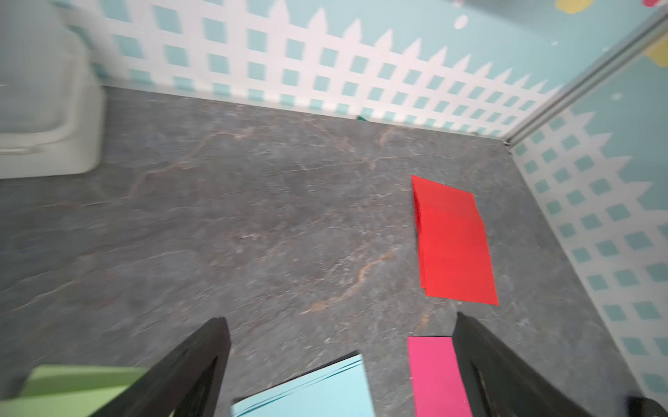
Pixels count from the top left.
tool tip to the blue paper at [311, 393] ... 0.23 metres.
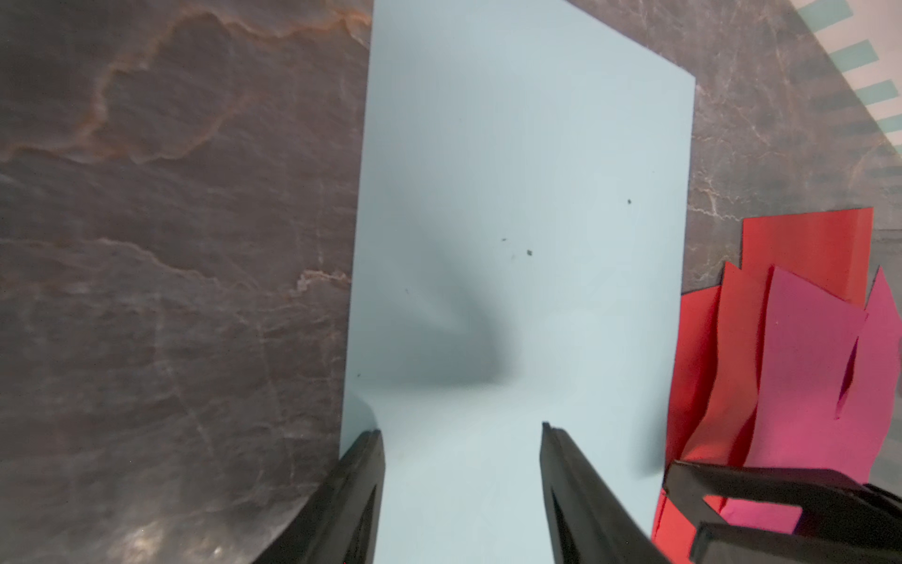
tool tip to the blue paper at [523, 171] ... 0.09 metres.
